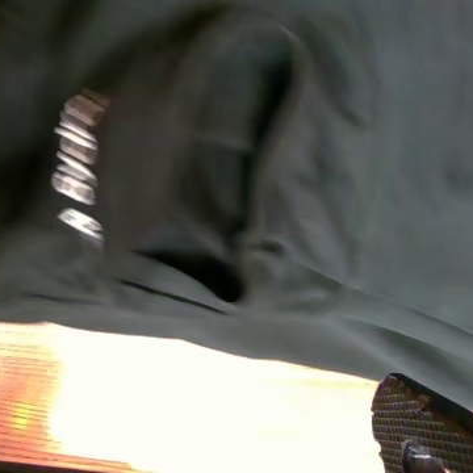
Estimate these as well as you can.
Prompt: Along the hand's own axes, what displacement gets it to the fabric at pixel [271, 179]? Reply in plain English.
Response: Go 1.7 inches right, 0.4 inches up and 4.6 inches forward.

